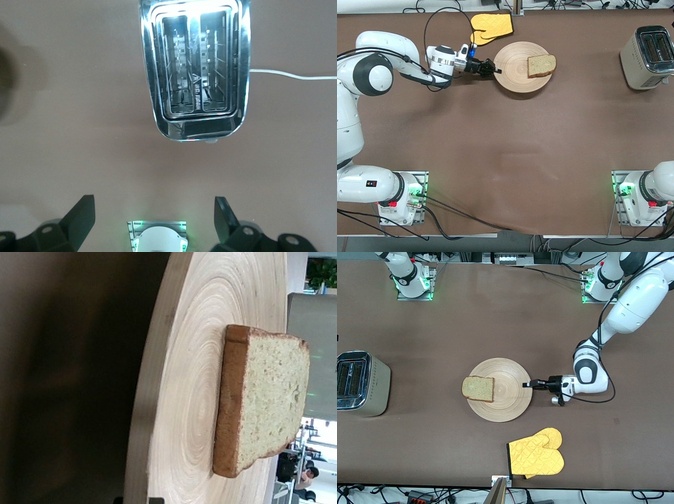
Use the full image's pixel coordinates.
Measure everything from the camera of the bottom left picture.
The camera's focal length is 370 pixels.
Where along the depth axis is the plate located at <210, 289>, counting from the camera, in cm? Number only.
21.8

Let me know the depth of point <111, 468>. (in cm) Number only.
18.5

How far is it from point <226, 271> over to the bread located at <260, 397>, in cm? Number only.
10.6

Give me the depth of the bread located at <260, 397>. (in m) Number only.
0.289

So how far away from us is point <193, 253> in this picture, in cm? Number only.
13.2

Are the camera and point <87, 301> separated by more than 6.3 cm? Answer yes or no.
Yes.

